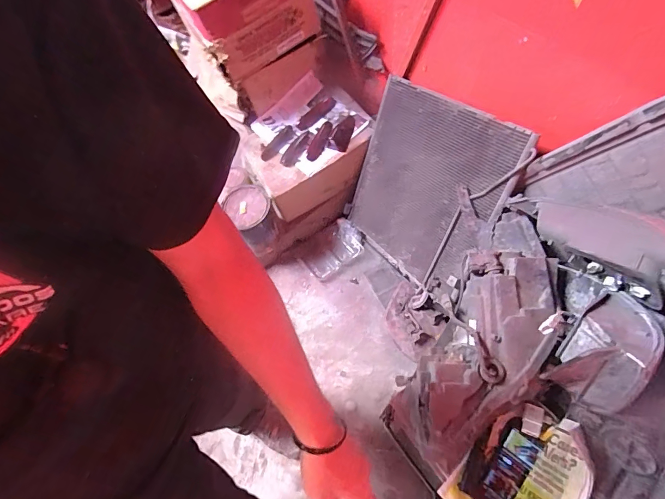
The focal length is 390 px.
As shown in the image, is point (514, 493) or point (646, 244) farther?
point (514, 493)

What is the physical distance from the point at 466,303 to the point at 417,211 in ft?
1.343

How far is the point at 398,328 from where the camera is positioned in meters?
1.250

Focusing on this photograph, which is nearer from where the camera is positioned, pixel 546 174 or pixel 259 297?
pixel 259 297

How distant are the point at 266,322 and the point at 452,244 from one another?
2.717 ft

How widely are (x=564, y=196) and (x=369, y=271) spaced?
70.3 centimetres

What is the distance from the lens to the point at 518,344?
75.9 centimetres

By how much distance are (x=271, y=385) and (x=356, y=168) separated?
111.3cm

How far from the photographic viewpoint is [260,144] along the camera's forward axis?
141.5cm

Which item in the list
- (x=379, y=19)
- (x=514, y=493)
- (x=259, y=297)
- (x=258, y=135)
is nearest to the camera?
(x=259, y=297)

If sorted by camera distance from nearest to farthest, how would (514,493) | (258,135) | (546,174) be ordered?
(514,493)
(546,174)
(258,135)

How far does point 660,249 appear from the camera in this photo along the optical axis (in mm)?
669

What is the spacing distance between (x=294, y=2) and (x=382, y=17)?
0.271 m

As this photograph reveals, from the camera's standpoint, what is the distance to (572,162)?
0.854 meters

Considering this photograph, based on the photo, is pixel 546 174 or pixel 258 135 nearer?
pixel 546 174

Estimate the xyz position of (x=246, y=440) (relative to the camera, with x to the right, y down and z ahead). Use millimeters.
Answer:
(-262, 580, 1189)

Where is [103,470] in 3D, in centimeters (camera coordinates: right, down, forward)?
(-25.0, 24.1, 42.6)

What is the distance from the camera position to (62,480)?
38.6 cm

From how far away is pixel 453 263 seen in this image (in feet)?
3.617

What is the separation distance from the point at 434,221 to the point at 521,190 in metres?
0.253

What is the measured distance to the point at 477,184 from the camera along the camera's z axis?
101.3 centimetres

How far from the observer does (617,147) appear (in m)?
0.777

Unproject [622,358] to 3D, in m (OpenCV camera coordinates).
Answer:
(0.446, 0.168, 0.603)
